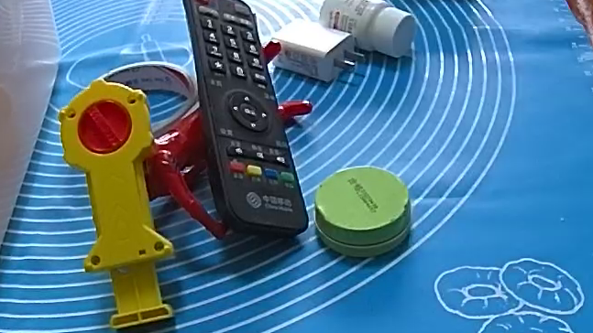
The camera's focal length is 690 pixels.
If a tape measure were stretched from the white bottle located at <366, 21> to the black remote, which way would it unroll in the image, left or right?
=> left
If a push sent the red clip sliding away from the white bottle located at <366, 21>, which direction would it head from the camera's viewpoint, left or right?
=> left
Would 'it's to the left of the white charger' be a correct hint for locating the red clip in this photo?
=> yes
